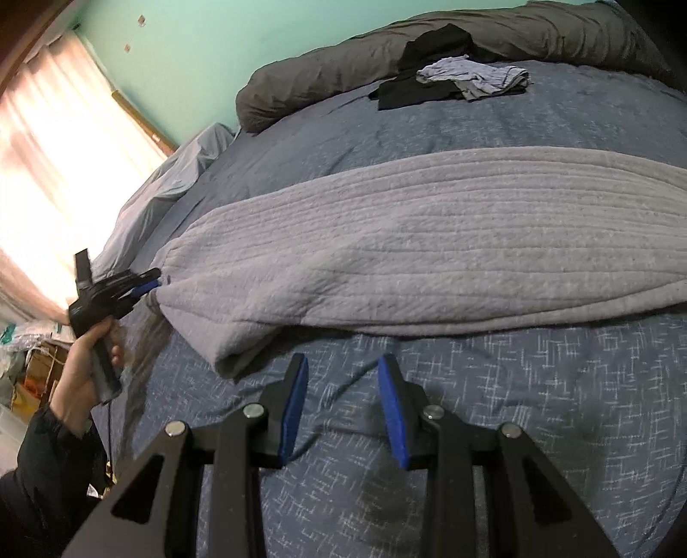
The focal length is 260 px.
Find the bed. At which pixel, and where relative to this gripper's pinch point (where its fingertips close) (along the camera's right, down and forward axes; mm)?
[536,407], offset (111, 30, -17)

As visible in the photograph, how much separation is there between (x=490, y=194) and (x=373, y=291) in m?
0.126

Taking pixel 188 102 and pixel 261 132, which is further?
pixel 188 102

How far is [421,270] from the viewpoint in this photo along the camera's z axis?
0.172 m

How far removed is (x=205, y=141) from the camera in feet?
3.340

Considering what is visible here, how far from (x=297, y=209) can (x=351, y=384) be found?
0.211 meters

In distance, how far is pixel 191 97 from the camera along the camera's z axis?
1063 millimetres

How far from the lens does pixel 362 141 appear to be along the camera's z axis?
1.263 ft

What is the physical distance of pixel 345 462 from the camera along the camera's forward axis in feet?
0.479

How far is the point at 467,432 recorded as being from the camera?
0.213 feet

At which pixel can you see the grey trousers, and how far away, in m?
[429, 240], 0.181 m

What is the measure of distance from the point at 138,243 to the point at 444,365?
1.076 meters

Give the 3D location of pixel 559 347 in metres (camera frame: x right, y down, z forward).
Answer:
(0.135, 0.033, 0.122)

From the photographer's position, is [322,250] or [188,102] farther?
[188,102]

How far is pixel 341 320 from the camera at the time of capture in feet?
0.617

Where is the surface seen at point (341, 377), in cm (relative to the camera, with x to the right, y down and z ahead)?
(-0.2, 6.1, 18.7)

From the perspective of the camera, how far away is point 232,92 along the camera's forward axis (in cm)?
102.0

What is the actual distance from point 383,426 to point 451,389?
4.9 centimetres

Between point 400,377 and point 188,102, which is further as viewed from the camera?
point 188,102
